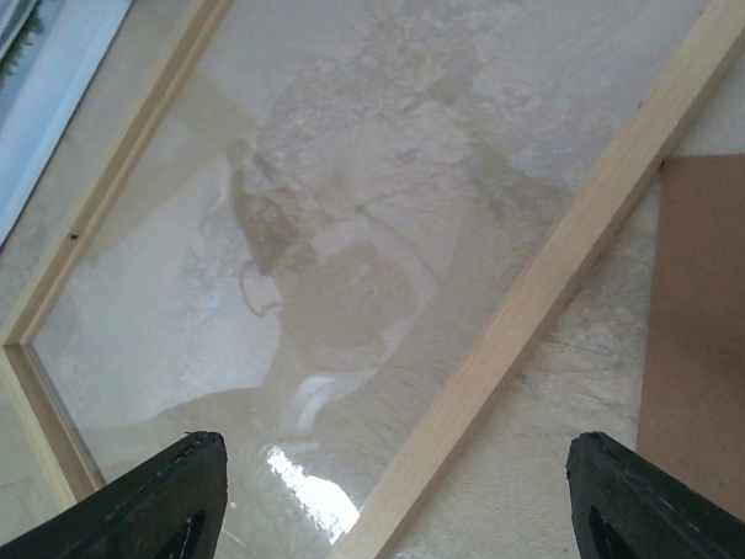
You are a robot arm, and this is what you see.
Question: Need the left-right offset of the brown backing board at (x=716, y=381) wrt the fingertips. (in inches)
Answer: Right by 4.1 inches

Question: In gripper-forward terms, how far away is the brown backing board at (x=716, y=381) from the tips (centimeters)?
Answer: 5.9 centimeters

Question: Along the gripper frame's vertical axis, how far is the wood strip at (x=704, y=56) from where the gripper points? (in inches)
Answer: Up by 2.9 inches

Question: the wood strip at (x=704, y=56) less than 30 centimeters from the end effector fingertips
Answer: Yes

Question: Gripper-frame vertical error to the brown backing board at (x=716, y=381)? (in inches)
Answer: Down by 0.9 inches

